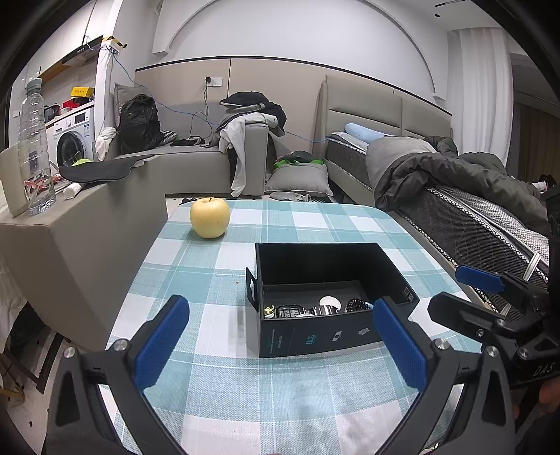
- Estimate how far from the lens the yellow apple seen at 209,217 is.
- 13.8 inches
- Could you estimate how far the checked tablecloth seen at 217,385 is from the camera?
- 6.7 inches
- What distance separates the black open box seen at 315,336 from the yellow apple seen at 209,217?
- 10.1 inches
- Who's closer to the camera, pixel 209,105 or the digital watch seen at 291,311?
- the digital watch seen at 291,311
- Estimate, in the real 3D scene, the distance from pixel 261,76 to the checked tablecloth seen at 217,385.
- 83.9 inches
- Where along the depth axis is the black open box seen at 315,336, counting from the camera?
- 7.5 inches
